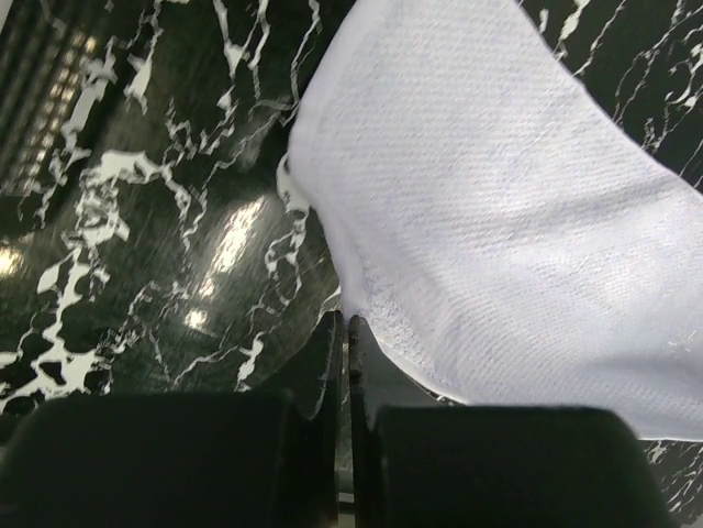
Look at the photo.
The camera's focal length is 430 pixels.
- which farther pixel (252, 413) vs pixel (575, 87): Pixel (575, 87).
- farther of pixel (443, 173) and pixel (153, 58): Pixel (443, 173).
- real distance pixel (588, 22) to pixel (443, 173): 122 mm.
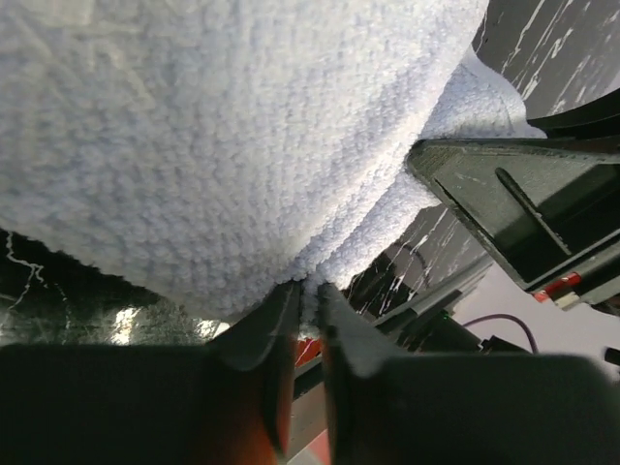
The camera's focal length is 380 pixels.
- which farther pixel (226, 150) vs pixel (359, 193): Pixel (359, 193).
- farther of pixel (250, 217) and pixel (492, 58): Pixel (492, 58).
- real distance pixel (359, 193) to pixel (492, 58): 113 mm.
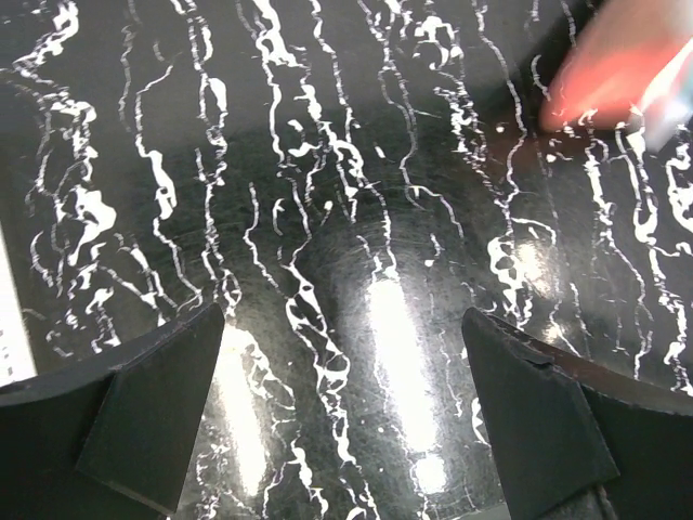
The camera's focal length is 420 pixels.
- real distance pixel (455, 491) to pixel (272, 287): 210 mm.
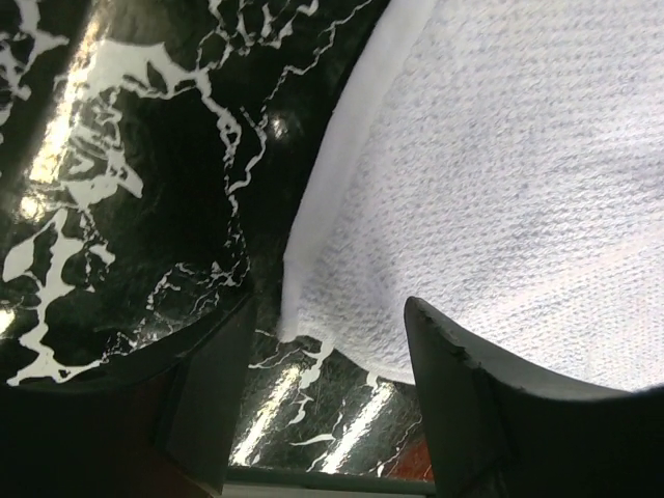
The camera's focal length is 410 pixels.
- real distance pixel (32, 197) to pixel (442, 191): 133 mm.
